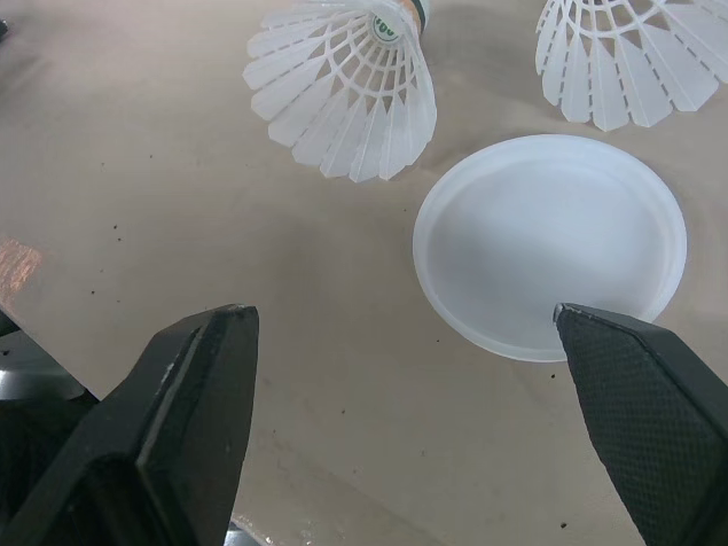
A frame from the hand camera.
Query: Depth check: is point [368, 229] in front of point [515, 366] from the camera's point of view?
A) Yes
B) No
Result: B
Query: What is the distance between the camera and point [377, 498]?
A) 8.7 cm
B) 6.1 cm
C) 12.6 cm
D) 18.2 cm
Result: C
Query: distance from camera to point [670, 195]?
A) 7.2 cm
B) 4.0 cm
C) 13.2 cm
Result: C
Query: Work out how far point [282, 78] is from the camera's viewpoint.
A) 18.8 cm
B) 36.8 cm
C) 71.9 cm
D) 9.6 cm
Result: A
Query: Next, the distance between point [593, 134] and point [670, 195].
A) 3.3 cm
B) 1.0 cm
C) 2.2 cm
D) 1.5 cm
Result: A
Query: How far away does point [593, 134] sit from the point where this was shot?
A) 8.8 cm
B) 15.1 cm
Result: B
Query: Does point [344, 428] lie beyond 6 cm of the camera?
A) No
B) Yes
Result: B
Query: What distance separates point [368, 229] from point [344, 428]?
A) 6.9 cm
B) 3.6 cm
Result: A
